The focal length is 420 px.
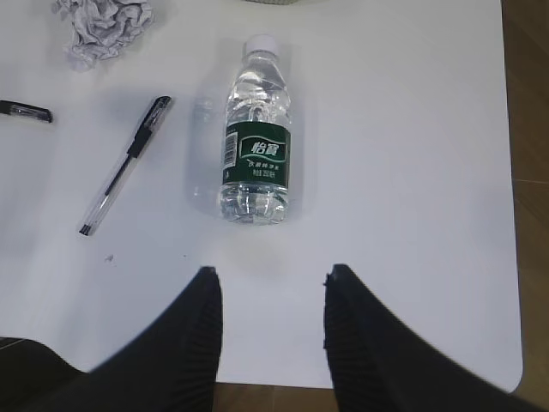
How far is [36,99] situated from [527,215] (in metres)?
1.196

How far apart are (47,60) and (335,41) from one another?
0.293 m

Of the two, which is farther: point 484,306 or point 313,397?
point 313,397

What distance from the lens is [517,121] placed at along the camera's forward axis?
48.16 inches

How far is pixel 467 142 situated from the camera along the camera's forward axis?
44.3 centimetres

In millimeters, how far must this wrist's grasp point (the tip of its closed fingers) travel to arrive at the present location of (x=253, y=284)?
276

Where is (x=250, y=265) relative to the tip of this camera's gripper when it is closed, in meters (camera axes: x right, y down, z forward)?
(-0.023, 0.045, 0.272)

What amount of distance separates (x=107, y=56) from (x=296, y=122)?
195 millimetres

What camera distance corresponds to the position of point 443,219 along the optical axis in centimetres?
42.1

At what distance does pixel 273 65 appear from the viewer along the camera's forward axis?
0.400 meters

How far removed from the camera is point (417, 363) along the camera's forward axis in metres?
0.072

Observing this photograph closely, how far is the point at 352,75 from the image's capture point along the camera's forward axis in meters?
0.449

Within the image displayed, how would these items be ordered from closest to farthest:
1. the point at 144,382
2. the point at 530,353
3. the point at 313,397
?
the point at 144,382 → the point at 313,397 → the point at 530,353

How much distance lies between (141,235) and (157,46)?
0.193 m

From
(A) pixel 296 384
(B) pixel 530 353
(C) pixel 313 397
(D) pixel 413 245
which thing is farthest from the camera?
(B) pixel 530 353

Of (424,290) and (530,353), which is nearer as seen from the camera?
(424,290)

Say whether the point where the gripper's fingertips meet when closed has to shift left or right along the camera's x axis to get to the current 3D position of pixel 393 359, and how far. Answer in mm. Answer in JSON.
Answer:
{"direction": "right", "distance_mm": 21}

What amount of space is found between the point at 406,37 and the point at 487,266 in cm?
25.6

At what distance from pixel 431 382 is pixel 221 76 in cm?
40.3

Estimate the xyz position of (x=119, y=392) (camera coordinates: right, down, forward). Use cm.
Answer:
(-2.3, 3.0, 6.3)

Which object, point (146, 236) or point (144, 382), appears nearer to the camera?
point (144, 382)

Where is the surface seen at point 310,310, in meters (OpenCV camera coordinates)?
(0.031, 0.111, 0.390)

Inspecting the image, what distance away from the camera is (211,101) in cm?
42.5

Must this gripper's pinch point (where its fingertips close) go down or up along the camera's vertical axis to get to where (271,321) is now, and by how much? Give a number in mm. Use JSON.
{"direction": "down", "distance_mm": 94}

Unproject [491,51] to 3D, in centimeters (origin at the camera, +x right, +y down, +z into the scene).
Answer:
(23.9, -15.3, 47.2)

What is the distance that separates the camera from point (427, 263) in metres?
0.410

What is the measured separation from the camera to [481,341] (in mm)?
397
